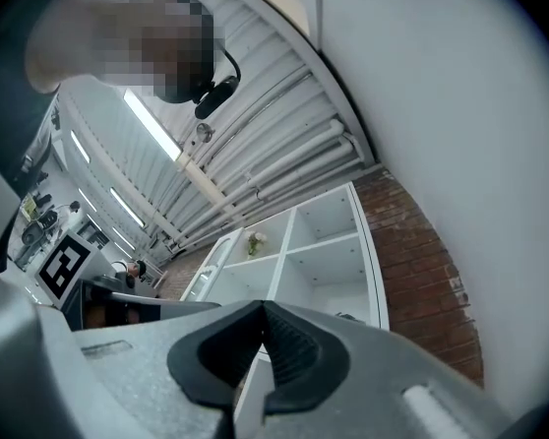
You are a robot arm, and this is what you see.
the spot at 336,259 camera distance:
0.482 metres
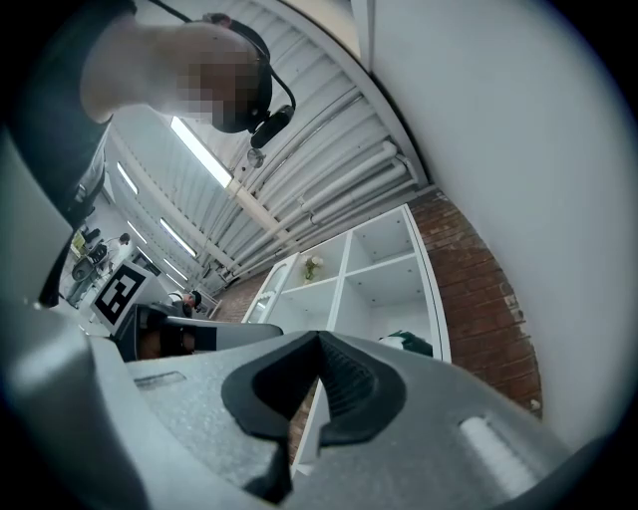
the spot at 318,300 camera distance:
0.734 metres
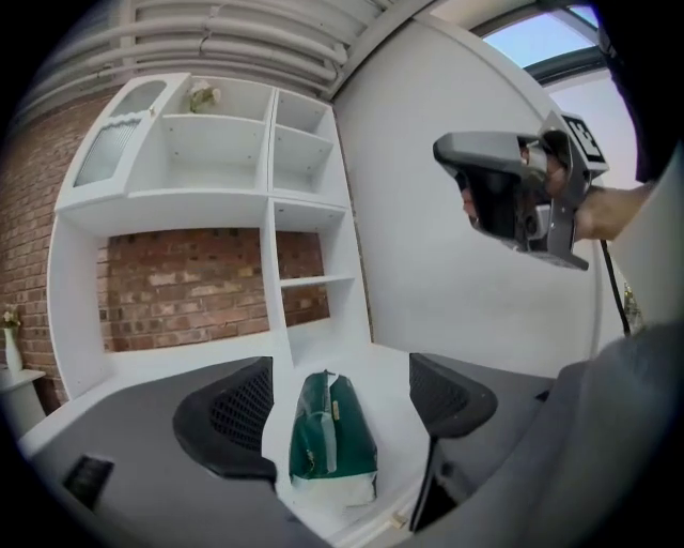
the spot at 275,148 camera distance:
0.547 metres
